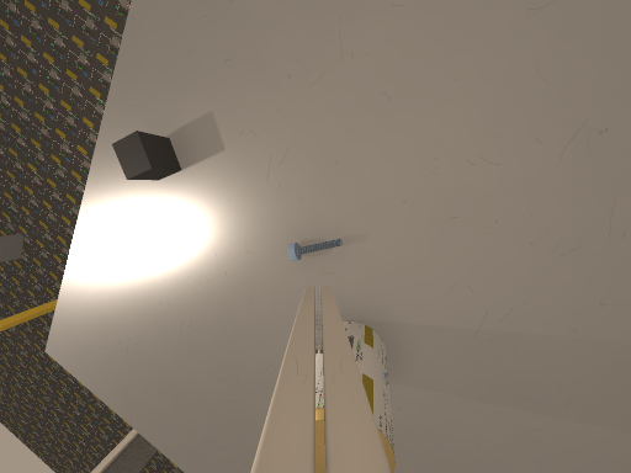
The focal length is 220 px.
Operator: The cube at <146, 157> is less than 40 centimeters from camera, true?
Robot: yes
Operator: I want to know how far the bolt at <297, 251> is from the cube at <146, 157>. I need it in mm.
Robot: 179
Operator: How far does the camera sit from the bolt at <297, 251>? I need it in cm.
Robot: 23.2
